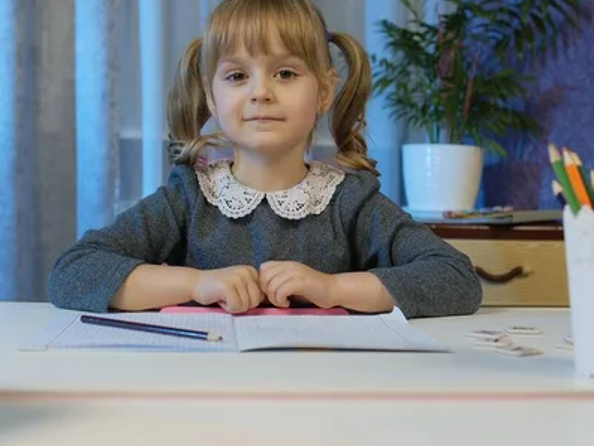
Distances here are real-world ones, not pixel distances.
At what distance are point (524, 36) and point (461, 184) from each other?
0.46 metres

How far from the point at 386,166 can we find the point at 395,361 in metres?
2.12

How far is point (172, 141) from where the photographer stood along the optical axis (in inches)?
66.3

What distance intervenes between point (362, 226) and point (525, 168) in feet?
4.87

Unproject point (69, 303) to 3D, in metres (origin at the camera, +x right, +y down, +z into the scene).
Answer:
(-0.27, 0.10, 1.24)

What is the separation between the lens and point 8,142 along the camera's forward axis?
95.9 inches

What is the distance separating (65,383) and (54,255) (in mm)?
1868

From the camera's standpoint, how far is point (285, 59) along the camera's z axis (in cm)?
146

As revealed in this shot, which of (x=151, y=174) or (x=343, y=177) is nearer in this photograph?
(x=343, y=177)

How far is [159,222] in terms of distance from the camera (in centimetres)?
150

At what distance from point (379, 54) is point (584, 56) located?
0.56 metres

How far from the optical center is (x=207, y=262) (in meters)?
1.52

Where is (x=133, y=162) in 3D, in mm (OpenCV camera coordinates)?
(-428, -159, 2704)

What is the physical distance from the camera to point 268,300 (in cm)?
123

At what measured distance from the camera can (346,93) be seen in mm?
1669

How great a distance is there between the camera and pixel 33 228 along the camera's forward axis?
2.54 meters

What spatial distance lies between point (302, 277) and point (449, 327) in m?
0.19

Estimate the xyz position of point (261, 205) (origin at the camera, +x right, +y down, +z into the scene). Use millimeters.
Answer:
(-53, -25, 1523)

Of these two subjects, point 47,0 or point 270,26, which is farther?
point 47,0

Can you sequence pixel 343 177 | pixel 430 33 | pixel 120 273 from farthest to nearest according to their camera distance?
pixel 430 33 → pixel 343 177 → pixel 120 273

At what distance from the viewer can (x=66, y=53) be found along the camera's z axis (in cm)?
252

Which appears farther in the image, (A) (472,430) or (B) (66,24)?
(B) (66,24)

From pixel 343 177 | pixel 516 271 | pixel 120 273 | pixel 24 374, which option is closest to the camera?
pixel 24 374
